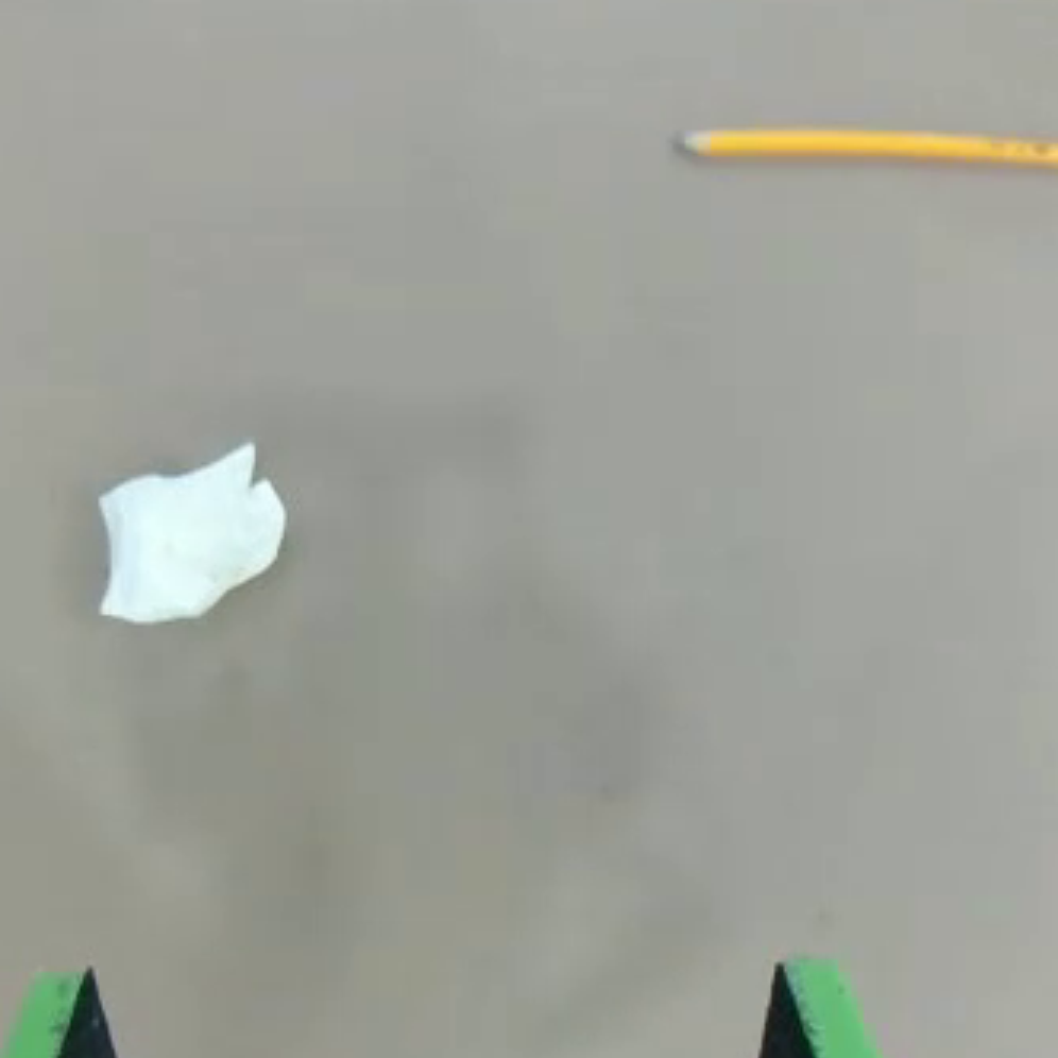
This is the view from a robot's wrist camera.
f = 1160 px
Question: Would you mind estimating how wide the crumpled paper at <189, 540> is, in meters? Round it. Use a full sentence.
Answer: Side to side, the width of the crumpled paper at <189, 540> is about 0.05 meters.

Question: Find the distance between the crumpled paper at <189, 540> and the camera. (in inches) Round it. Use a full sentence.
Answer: In camera coordinates, the crumpled paper at <189, 540> has a depth of 13 inches.

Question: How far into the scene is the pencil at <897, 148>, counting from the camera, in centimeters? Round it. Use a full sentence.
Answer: Looking through the camera, the pencil at <897, 148> is about 36 centimeters away.

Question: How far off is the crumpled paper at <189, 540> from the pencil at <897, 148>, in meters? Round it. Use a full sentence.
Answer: As the crow flies, the pencil at <897, 148> to the crumpled paper at <189, 540> is 0.27 meters.

